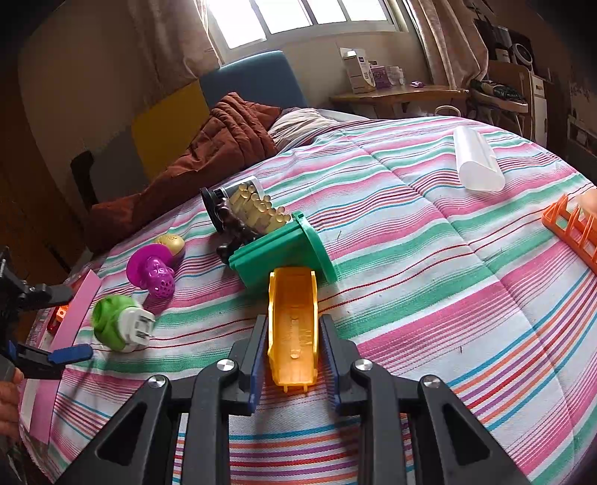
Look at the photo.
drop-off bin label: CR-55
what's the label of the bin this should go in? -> it should go in the bin labeled CR-55.
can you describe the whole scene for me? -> this is a bedroom with a bed covered in a colorful striped sheet and a bunch of small plastic items scattered over it. a black gripper reaches in from the bottom around an orange plastic piece. behind the bed there's a bright window with curtains and a wooden table with a few things on it.
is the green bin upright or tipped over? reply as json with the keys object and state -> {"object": "green bin", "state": "tipped over"}
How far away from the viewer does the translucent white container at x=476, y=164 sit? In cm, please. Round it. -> approximately 15 cm
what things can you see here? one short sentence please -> there's a striped bed with a green bin, an orange plastic piece, a purple toy, a green and white item and a translucent white container on it, plus a window and a wooden table behind.
